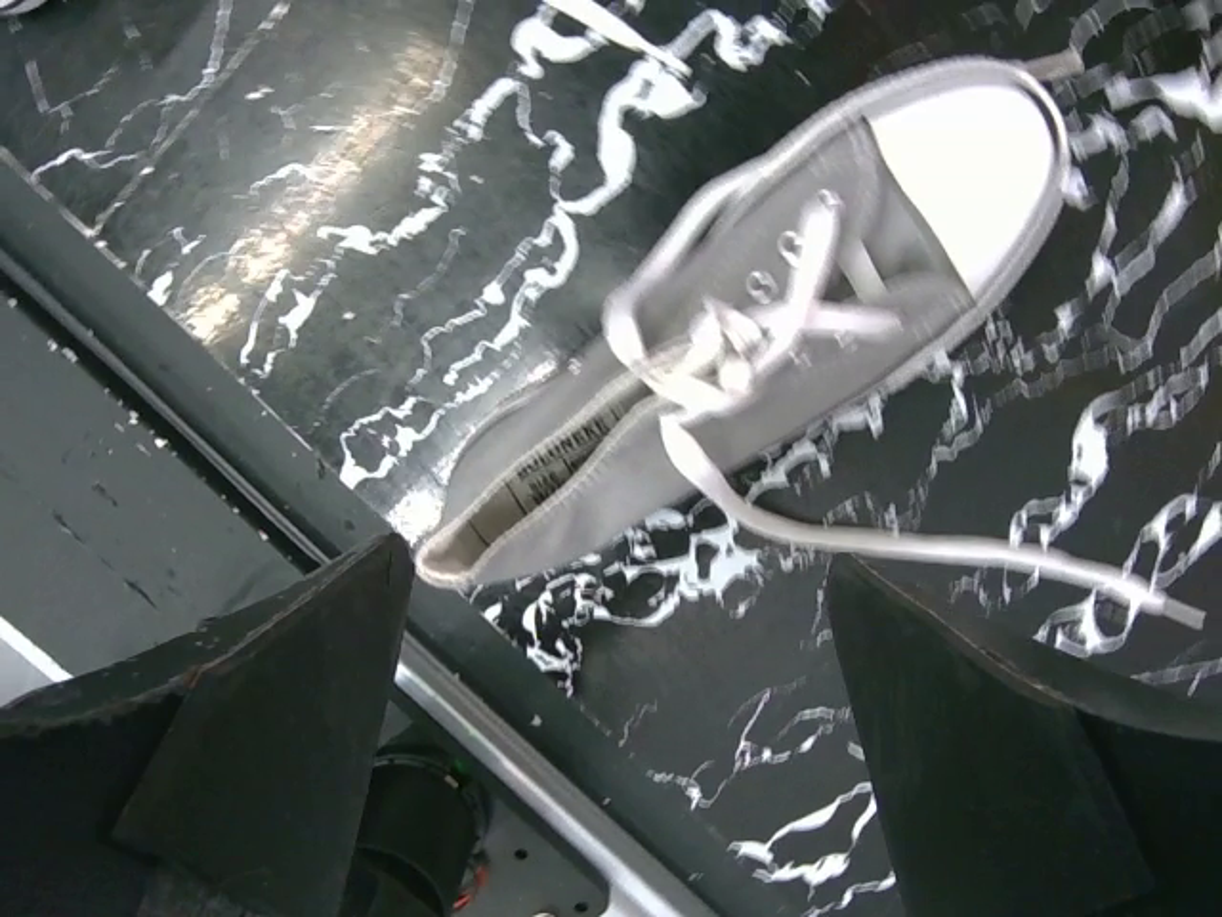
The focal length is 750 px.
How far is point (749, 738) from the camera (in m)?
0.338
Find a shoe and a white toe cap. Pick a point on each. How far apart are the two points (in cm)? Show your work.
Shoe: at (837, 262), depth ≈ 23.1 cm
White toe cap: at (974, 153), depth ≈ 23.4 cm
Offset across the image ≈ 5.7 cm
Depth offset = 23.4 − 23.1 = 0.3 cm
Distance = √(offset across the image² + depth offset²) = √(5.7² + 0.3²) = 5.7 cm
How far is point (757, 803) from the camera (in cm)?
34.7
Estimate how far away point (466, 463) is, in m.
0.265
